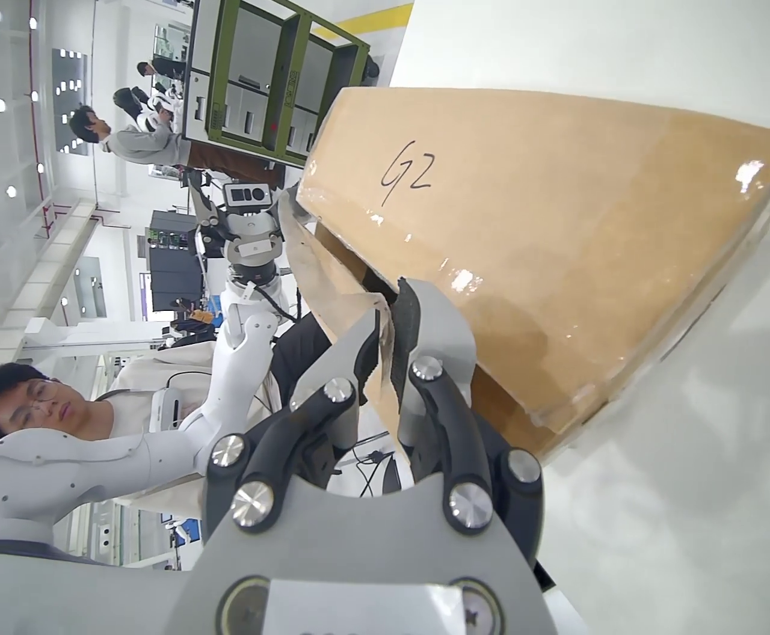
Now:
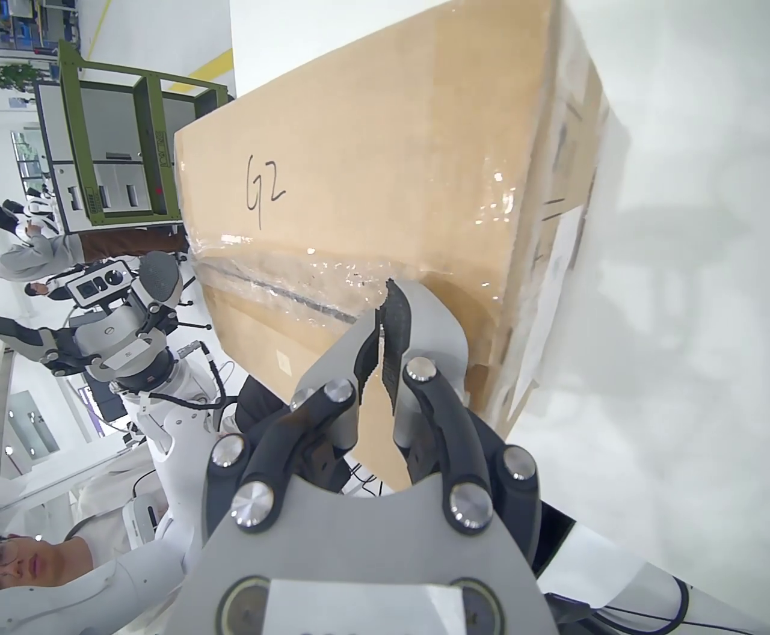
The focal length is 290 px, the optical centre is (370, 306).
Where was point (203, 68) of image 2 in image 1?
[351, 21]
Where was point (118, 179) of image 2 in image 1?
[242, 103]
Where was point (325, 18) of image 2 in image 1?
[519, 27]
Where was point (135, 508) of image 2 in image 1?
[164, 397]
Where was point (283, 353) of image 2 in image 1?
hidden
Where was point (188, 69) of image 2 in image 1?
[338, 17]
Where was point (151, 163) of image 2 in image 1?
[276, 99]
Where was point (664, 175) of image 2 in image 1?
out of view
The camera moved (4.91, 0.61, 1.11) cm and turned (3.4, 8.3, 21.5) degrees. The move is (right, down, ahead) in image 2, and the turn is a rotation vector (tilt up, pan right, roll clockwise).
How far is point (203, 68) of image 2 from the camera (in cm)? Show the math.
Match in image 1: (351, 21)
Lens distortion: too large to triangulate
Estimated depth ≈ 159.8 cm
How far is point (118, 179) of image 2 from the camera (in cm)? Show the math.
Match in image 1: (242, 103)
Lens distortion: too large to triangulate
Estimated depth ≈ 146.4 cm
